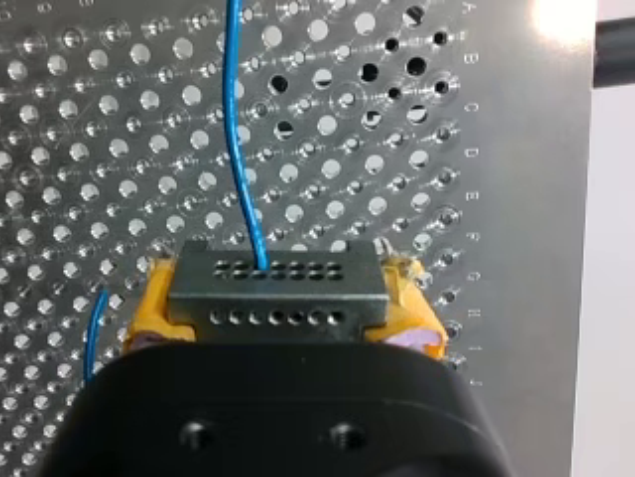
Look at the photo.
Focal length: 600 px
### Is the connector seen at column 274, row 289 nearer the camera than the point at column 16, row 193, or is it the reverse?
The connector seen at column 274, row 289

### Can you tell how far the point at column 122, row 136 is from the camera (cm)?
28.2 centimetres

### In this picture, how far from the camera is the point at column 34, row 311 (cm)?
31.5 centimetres

### Which one's nearer, the point at column 8, row 124 or the point at column 286, row 384?
The point at column 286, row 384

### Tell me which of the point at column 437, row 452 and the point at column 94, row 177 is more distant from the lens.
The point at column 94, row 177

### If you measured straight from the point at column 94, row 177 to the connector seen at column 274, row 289 with a ruler, what would you get (cm)?
20.4 centimetres

